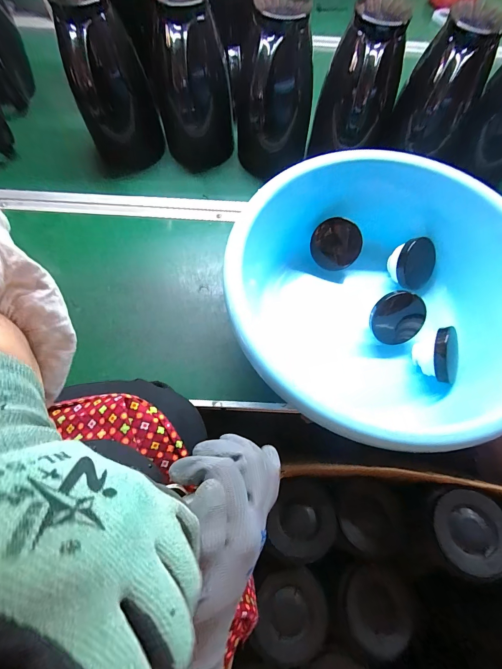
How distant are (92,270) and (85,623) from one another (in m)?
0.53

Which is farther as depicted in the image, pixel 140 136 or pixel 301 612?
pixel 140 136

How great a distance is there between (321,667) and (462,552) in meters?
0.27

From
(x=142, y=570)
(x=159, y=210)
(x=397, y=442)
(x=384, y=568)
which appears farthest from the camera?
(x=159, y=210)

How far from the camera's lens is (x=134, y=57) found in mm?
515

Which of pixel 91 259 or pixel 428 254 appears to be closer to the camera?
pixel 428 254

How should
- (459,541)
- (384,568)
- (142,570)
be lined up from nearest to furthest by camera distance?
(142,570) → (459,541) → (384,568)

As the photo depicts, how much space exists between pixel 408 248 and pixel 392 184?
0.09 metres

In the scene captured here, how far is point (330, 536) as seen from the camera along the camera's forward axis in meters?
0.46

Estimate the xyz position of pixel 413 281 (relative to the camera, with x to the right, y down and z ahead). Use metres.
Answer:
(0.260, -0.081, 0.491)

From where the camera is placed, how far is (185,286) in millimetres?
504

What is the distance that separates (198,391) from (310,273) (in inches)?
10.47

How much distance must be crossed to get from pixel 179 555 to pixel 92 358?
0.38 metres

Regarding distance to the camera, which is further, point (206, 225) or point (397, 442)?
point (206, 225)

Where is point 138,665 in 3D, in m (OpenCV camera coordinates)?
(-0.034, 0.102, 0.086)

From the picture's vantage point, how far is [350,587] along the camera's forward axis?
0.44 m

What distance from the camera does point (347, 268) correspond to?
510 mm

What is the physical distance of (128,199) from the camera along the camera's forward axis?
56.4 centimetres

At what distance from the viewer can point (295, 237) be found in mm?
487

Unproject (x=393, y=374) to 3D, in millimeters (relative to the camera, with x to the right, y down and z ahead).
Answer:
(209, 61, 442)

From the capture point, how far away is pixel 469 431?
0.28 metres

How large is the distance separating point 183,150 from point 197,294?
1.209 ft

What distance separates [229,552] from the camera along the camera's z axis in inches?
7.00
